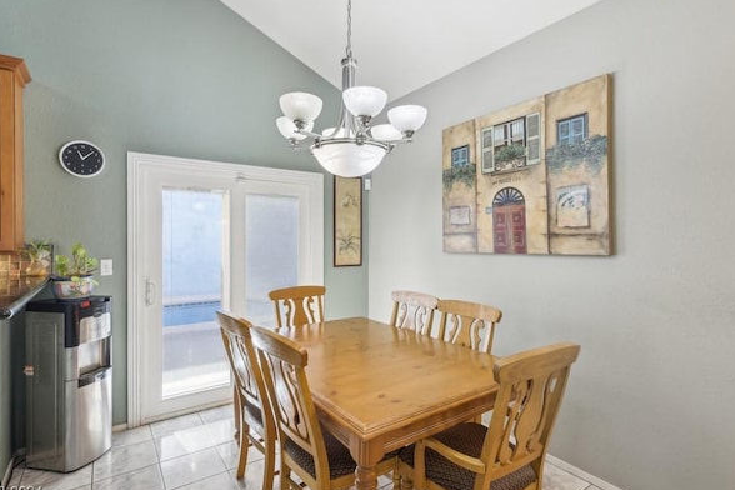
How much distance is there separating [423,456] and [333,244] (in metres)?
2.66

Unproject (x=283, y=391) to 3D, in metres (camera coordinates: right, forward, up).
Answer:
(-0.36, 1.62, -0.63)

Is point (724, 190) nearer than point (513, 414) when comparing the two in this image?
No

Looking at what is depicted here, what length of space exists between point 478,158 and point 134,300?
286cm

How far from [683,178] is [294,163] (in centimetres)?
298

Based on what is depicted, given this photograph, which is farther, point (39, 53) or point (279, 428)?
point (39, 53)

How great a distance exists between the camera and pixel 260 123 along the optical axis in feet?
11.4

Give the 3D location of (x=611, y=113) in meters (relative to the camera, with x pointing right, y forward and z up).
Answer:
(1.37, 2.07, 0.74)

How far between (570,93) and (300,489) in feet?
8.56

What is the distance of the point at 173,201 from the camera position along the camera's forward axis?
3058mm

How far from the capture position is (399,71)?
3407 millimetres

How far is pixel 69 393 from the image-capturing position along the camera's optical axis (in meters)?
2.34

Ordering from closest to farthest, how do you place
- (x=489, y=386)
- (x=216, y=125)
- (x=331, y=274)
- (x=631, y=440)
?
(x=489, y=386)
(x=631, y=440)
(x=216, y=125)
(x=331, y=274)

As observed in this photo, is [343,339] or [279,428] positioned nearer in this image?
[279,428]

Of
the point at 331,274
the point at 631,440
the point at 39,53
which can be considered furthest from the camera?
the point at 331,274

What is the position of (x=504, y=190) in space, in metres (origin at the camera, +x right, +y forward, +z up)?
(0.98, 2.65, 0.39)

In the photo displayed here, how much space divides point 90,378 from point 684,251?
3.50 meters

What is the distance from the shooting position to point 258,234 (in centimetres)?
351

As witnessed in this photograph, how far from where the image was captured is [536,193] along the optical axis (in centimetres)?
242

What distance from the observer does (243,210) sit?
11.1 feet

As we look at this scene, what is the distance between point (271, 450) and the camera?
6.18 feet

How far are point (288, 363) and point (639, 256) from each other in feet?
6.21

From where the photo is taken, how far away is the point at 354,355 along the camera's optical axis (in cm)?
205
